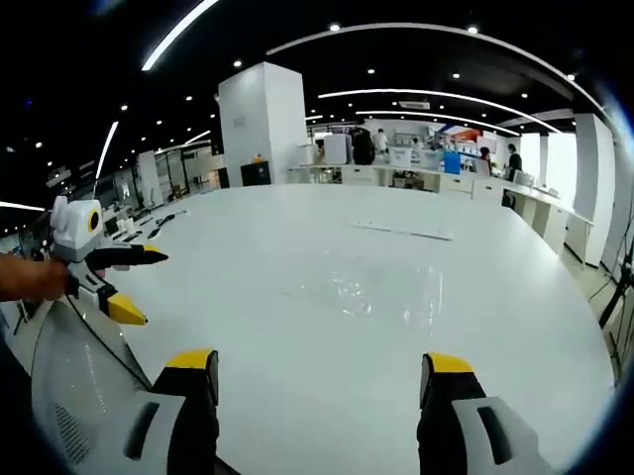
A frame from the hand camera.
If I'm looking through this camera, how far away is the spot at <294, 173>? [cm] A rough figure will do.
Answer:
281
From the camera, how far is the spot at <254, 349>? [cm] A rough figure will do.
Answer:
25
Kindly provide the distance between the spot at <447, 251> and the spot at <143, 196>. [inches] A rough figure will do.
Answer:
250
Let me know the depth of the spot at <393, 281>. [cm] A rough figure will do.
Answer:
35
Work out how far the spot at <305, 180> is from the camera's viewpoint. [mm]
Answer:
2891
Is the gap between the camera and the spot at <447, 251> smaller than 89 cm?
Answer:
Yes.
